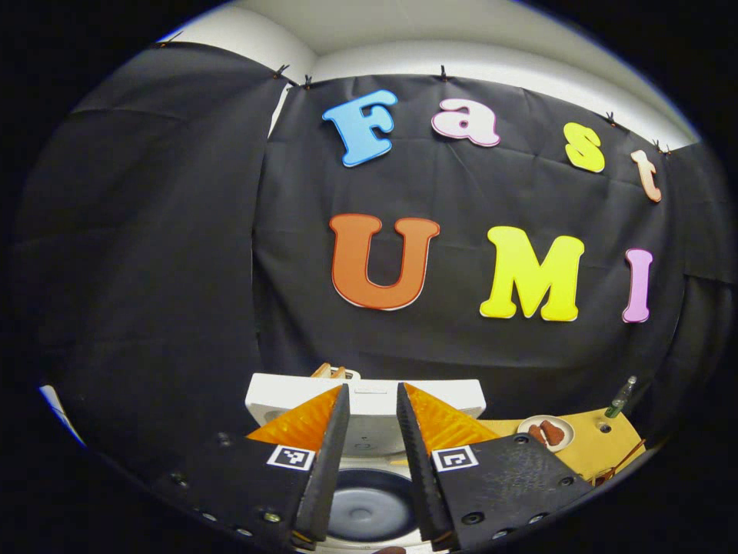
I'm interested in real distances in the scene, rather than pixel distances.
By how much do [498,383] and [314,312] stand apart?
0.629 metres

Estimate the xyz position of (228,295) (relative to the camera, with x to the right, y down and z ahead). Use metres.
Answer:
(-0.424, 0.063, 0.652)

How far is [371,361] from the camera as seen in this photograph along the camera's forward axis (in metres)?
0.700

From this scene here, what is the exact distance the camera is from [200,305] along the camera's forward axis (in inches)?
22.49

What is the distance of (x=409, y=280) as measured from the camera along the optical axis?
0.692 metres

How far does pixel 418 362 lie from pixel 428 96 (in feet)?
3.309

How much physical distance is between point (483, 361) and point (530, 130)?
0.871 m

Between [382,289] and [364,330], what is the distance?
0.148 metres

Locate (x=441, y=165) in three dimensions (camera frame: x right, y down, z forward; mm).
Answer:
(214, -382, 647)

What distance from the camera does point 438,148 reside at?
2.102 feet

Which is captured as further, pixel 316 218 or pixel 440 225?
pixel 316 218

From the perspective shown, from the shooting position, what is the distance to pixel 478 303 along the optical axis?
0.646 m

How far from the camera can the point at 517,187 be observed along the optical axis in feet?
1.951

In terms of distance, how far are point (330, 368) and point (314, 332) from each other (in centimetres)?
18.9

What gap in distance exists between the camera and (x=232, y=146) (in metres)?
0.581

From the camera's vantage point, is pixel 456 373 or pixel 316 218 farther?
pixel 316 218

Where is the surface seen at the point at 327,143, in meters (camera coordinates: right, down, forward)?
(-0.146, -0.515, 0.714)

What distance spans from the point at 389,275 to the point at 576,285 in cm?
59.6

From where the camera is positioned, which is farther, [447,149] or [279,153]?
[279,153]

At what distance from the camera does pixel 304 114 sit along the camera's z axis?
711 millimetres

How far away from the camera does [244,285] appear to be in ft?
2.297
